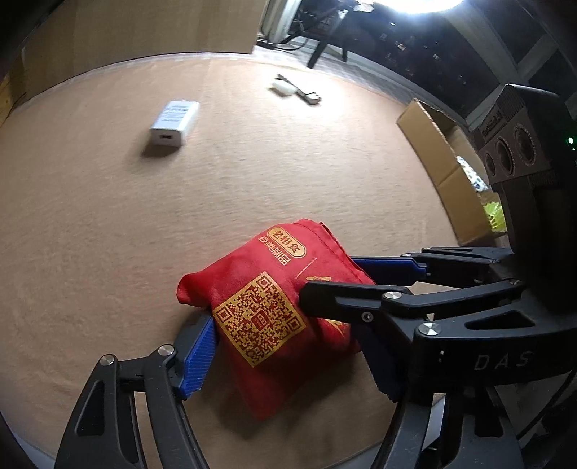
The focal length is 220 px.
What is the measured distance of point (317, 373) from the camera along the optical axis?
121 millimetres

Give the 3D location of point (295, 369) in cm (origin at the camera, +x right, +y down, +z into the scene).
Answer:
(0.3, 7.1, 11.3)

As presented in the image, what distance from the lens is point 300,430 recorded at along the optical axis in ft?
0.416

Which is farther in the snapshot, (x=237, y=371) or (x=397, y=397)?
(x=237, y=371)

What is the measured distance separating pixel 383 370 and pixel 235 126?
0.790 ft

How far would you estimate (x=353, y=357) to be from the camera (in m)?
0.162

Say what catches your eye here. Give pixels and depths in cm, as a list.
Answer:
- tan table [251,180]: 18.9 cm
- folded red cloth bag [274,318]: 11.3 cm
- open cardboard box [451,170]: 25.5 cm
- white charger [174,122]: 16.1 cm

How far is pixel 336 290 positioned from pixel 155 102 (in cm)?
27.8

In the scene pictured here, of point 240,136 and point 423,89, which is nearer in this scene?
point 240,136

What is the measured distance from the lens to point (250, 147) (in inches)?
7.96

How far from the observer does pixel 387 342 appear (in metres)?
0.078

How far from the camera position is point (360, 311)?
0.310 ft

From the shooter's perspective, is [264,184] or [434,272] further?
[264,184]

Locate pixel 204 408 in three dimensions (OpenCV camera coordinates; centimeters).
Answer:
(-5.9, 11.1, 11.4)

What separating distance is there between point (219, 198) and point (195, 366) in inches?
5.21

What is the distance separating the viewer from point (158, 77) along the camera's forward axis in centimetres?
20.6

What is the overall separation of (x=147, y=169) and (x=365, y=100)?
1.236ft

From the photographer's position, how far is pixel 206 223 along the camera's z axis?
162mm
